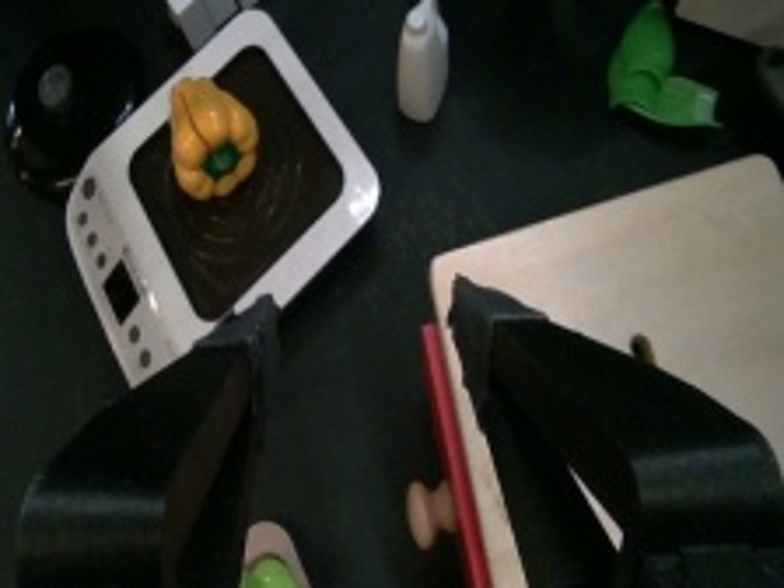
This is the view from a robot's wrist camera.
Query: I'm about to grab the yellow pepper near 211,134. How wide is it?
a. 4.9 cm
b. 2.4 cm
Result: a.
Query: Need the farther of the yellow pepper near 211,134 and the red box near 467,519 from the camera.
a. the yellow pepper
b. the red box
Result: a.
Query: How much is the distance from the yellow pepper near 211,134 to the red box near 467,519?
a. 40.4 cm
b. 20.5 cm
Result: b.
